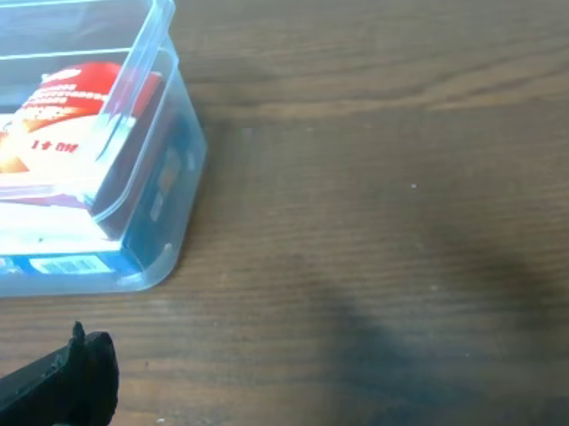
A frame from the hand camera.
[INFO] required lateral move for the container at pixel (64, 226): Left.
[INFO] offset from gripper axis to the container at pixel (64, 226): Left by 5 inches, down by 1 inch.
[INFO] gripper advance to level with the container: 5 inches.
